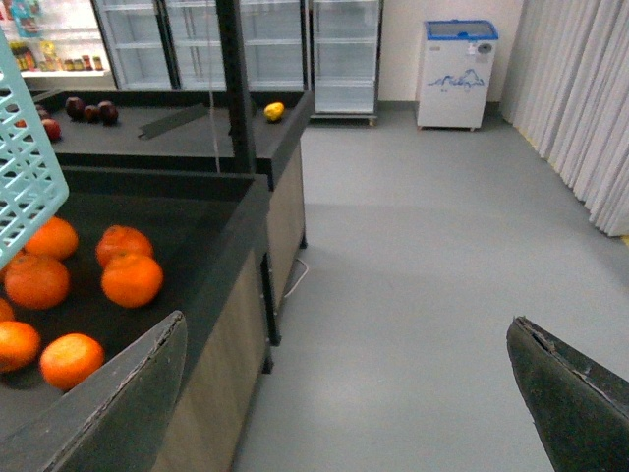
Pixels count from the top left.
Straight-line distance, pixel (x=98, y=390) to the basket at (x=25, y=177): 39 centimetres.
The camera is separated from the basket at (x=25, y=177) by 37 centimetres.
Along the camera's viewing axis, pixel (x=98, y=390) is 7 centimetres out.
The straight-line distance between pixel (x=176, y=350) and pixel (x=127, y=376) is 2 centimetres.
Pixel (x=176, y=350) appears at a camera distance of 9 centimetres.
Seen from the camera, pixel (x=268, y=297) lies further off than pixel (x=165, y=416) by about 110 centimetres.
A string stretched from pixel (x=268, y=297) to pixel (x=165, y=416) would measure 111 centimetres.
